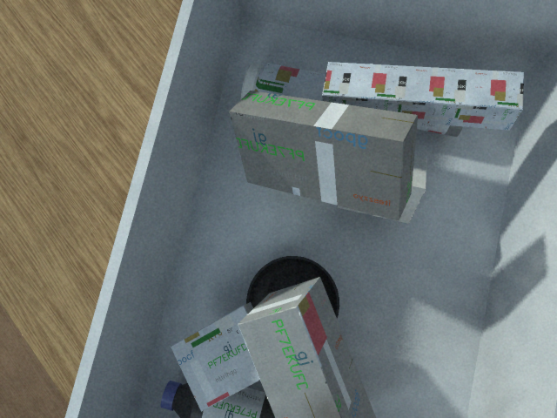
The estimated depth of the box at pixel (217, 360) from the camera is 0.451 m.
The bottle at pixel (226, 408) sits 0.474 m from the camera.
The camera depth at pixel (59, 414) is 1.370 m.
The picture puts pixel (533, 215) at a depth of 0.458 m.
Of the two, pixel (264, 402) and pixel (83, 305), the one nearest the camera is pixel (264, 402).
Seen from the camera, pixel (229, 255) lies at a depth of 0.552 m.
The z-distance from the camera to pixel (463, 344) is 0.520 m.
